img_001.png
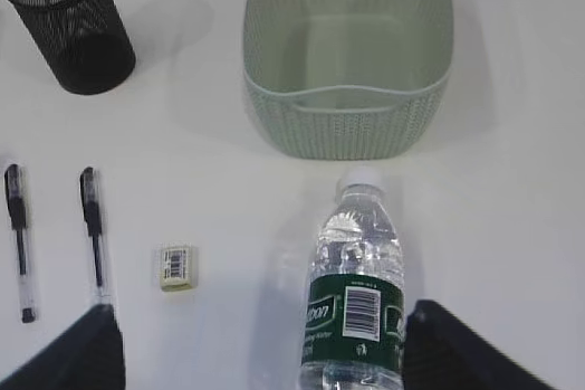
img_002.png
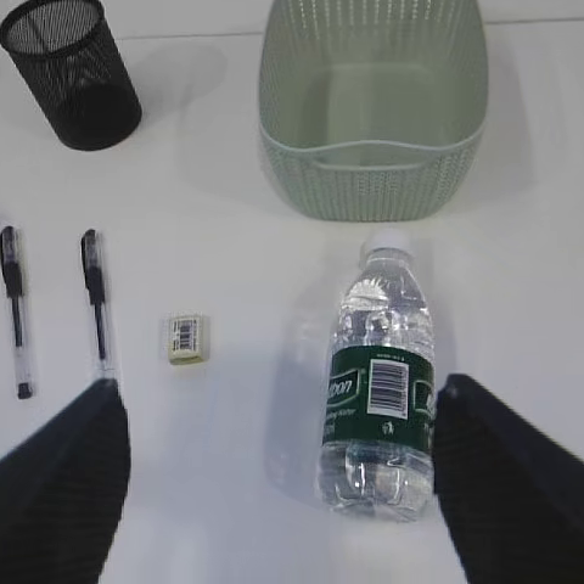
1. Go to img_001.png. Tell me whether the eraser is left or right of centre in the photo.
Left.
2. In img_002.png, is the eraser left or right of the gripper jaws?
Left.
